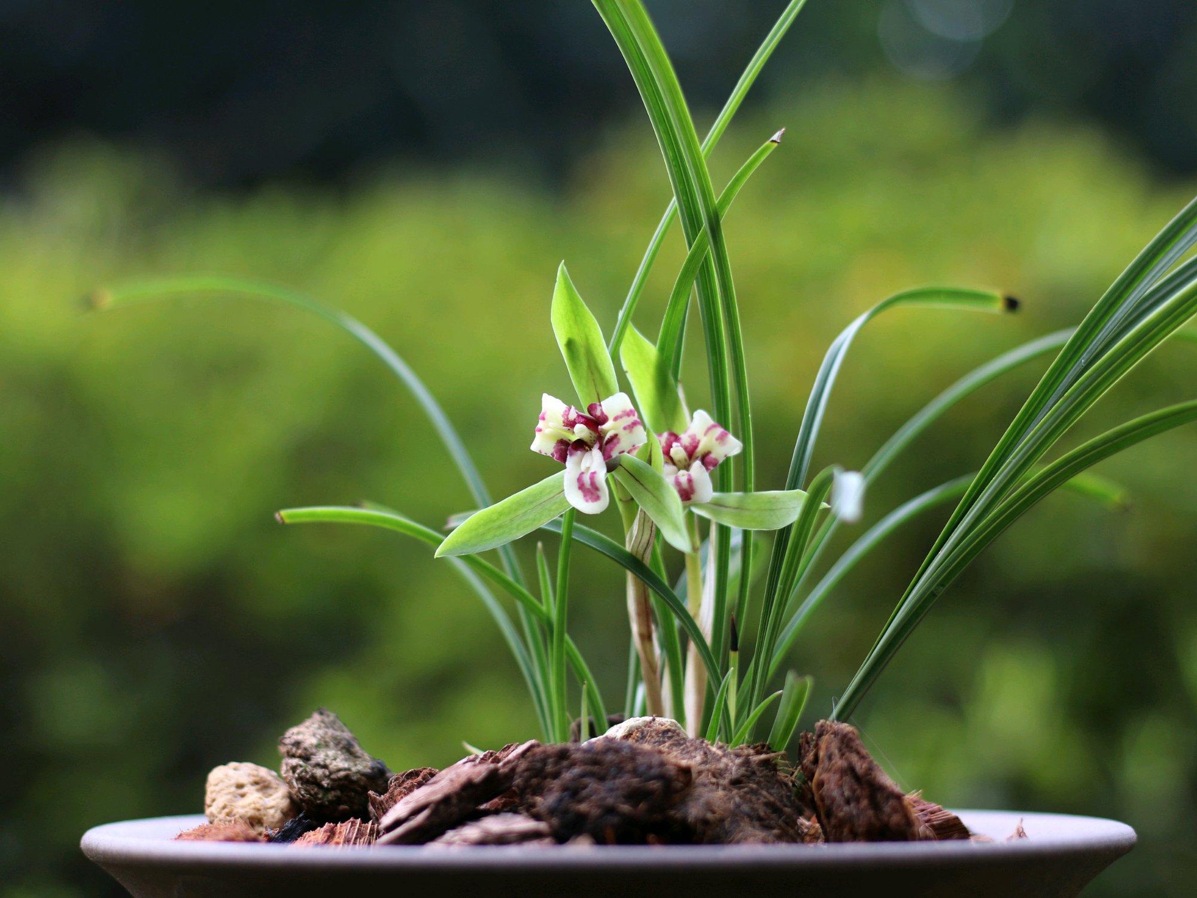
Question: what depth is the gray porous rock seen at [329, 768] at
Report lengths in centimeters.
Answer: 29.1 cm from the camera.

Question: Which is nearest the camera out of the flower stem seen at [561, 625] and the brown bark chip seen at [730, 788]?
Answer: The brown bark chip, by the look of it.

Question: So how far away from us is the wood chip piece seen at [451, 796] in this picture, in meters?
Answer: 0.236 m.

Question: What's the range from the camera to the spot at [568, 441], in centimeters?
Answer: Depth: 27.2 cm.

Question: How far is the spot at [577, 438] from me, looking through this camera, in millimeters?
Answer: The camera is 269 mm from the spot at [577, 438].

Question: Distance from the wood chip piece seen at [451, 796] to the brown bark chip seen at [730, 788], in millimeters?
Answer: Roughly 53 mm.

